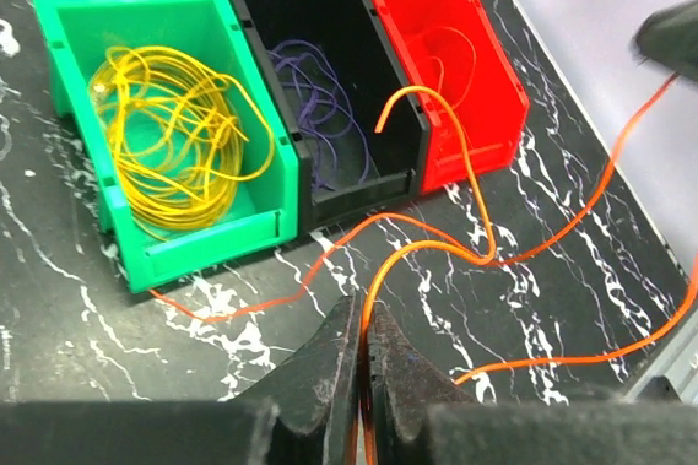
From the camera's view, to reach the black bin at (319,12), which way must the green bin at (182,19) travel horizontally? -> right
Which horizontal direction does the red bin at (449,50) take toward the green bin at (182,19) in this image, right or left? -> left
